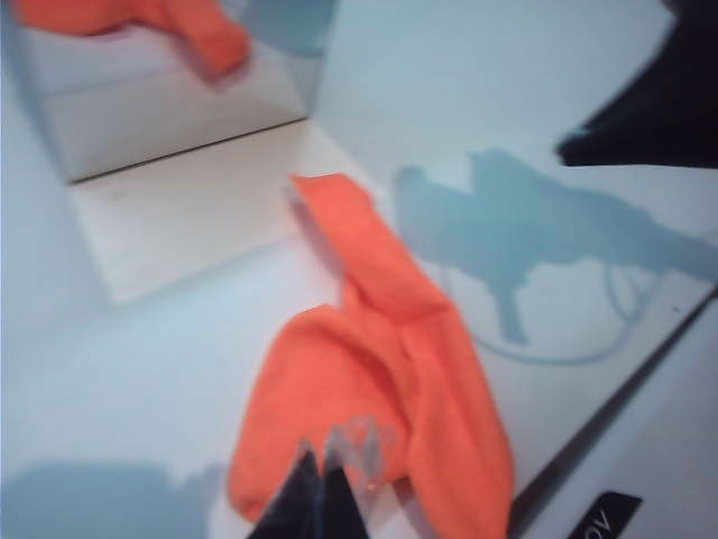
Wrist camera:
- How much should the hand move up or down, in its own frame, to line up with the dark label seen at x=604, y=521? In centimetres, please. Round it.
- The gripper should go 25 centimetres down.
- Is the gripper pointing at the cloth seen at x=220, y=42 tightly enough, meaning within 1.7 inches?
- Nope.
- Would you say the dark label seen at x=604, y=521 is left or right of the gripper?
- I'd say right.
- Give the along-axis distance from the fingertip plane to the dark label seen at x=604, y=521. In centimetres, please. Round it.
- The dark label seen at x=604, y=521: 17 centimetres.
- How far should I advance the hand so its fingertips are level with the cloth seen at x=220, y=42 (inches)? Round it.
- 11 inches more.
